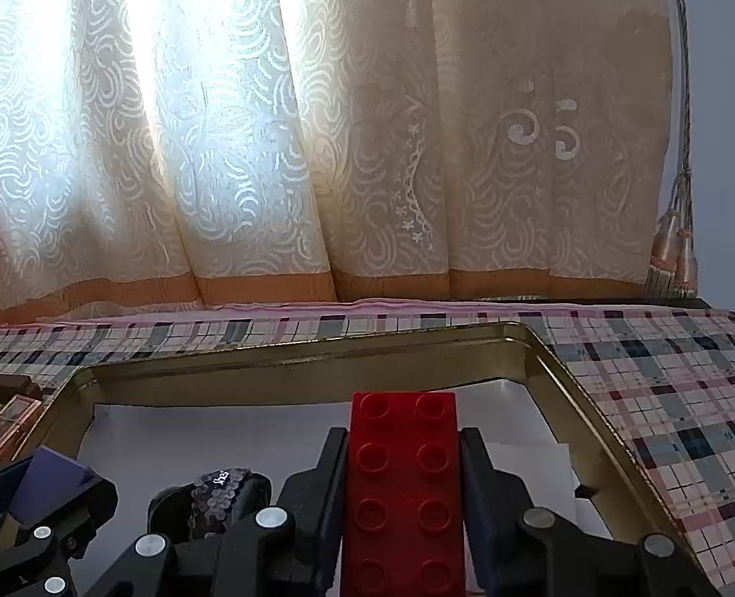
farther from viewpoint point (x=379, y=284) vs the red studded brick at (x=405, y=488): Point (x=379, y=284)
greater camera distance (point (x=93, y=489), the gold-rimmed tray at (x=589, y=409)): The gold-rimmed tray at (x=589, y=409)
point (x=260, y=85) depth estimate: 28 centimeters
